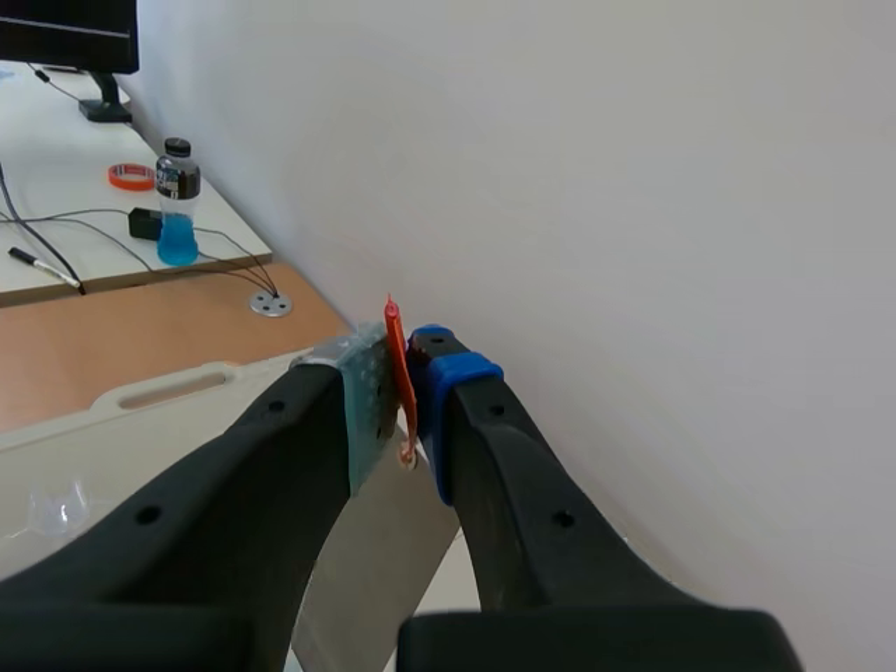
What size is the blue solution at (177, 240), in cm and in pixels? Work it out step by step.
Actual span ~ 9.4 cm
Opposite edges: (177, 213), (177, 265)
Span in pixels = 265 - 213 = 52 px
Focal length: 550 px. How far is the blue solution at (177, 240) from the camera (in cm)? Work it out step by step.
Distance from the camera = focal length * actual span / span in pixels = 550 * 9.4 / 52 = 99.4 cm
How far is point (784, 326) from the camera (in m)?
0.507
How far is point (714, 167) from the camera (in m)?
0.517
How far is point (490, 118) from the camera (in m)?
0.687
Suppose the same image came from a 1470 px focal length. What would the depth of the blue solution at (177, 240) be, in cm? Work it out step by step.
Distance from the camera = focal length * actual span / span in pixels = 1470 * 9.4 / 52 = 265.7 cm
